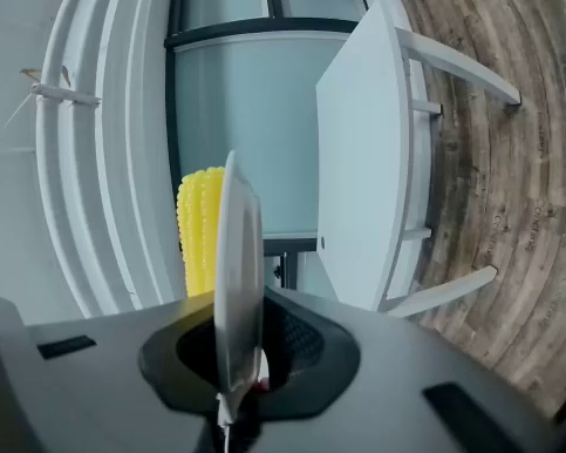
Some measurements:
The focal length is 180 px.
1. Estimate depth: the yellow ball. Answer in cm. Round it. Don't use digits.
Yellow ball not visible
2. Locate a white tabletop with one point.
(365, 161)
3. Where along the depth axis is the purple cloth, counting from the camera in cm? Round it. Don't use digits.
Can't see any purple cloth
